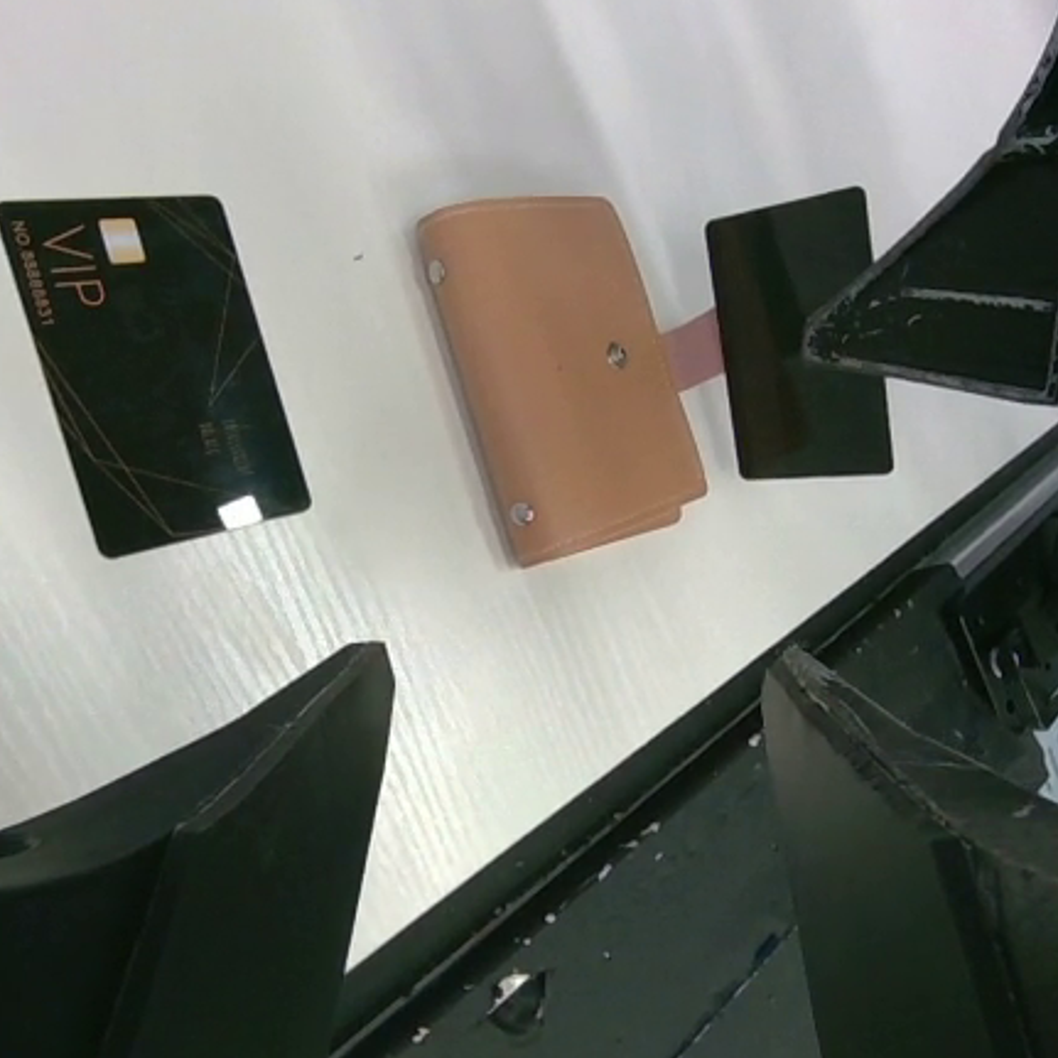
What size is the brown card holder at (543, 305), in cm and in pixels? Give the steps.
Physical span ≈ 10.5 cm
Edge pixels: (515, 198), (613, 538)
Span in pixels = √((613 - 515)² + (538 - 198)²) = 354 px
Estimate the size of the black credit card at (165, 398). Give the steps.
Physical span ≈ 8.4 cm
Edge pixels: (106, 200), (206, 534)
Span in pixels = √((206 - 106)² + (534 - 200)²) = 349 px
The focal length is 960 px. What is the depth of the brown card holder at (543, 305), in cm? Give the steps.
Distance = focal length × physical span / span in pixels = 960 × 10.5 / 354 = 28.5 cm
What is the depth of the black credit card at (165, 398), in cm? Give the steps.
Distance = focal length × physical span / span in pixels = 960 × 8.4 / 349 = 23.1 cm
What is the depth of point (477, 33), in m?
0.307
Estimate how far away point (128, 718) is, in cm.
21.7
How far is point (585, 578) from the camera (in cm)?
30.2
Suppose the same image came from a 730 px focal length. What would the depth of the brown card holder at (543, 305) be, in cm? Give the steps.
Distance = focal length × physical span / span in pixels = 730 × 10.5 / 354 = 21.7 cm
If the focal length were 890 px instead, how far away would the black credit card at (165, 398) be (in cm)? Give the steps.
Distance = focal length × physical span / span in pixels = 890 × 8.4 / 349 = 21.4 cm
